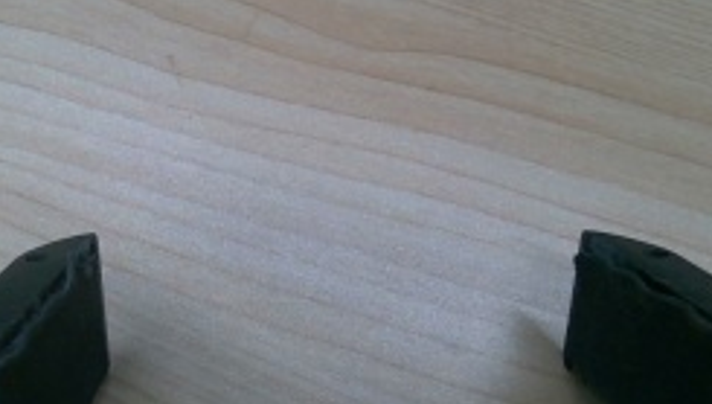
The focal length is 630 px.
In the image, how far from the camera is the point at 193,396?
10.2cm

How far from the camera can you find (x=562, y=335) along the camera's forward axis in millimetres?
114

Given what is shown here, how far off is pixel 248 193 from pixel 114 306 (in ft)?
0.108

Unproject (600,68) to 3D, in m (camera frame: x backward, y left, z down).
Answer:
(-0.146, -0.053, -0.029)

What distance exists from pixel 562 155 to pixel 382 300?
0.163 feet

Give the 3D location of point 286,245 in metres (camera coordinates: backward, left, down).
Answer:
(-0.117, 0.013, 0.008)

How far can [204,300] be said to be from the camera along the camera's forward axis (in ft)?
0.361

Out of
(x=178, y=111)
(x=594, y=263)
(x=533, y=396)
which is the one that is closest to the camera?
(x=594, y=263)

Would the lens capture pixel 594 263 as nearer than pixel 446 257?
Yes

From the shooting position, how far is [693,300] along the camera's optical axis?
75 millimetres

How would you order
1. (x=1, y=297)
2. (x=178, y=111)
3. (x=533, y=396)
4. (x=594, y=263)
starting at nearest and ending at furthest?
1. (x=1, y=297)
2. (x=594, y=263)
3. (x=533, y=396)
4. (x=178, y=111)

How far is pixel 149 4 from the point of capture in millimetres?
144

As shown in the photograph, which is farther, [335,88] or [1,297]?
[335,88]

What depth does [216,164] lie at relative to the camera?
0.124 meters

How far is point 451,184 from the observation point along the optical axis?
0.127 metres

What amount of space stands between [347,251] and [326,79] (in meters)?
0.041

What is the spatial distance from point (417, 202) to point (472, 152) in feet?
0.055

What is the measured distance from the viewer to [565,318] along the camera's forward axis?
116 millimetres

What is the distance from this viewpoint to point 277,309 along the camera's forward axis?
0.111 metres

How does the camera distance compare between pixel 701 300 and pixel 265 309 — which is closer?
pixel 701 300

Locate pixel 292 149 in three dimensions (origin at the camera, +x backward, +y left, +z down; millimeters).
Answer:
(-128, 13, -11)

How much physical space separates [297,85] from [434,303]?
55 millimetres

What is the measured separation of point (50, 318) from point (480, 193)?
85 millimetres
